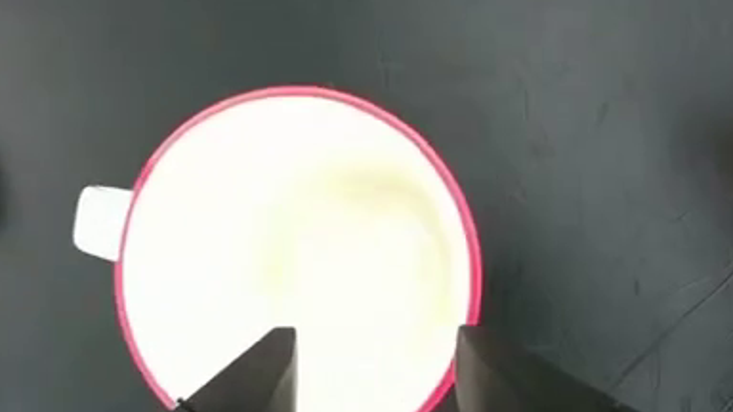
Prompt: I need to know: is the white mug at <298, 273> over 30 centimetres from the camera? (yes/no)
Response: No

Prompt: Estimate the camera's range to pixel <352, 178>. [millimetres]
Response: 141 millimetres

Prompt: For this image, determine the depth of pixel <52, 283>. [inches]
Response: 10.5 inches

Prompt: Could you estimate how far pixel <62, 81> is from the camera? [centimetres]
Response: 27.1 centimetres

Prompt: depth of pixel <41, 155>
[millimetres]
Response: 271 millimetres

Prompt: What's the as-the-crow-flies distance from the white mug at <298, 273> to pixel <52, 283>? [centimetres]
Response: 17.6 centimetres

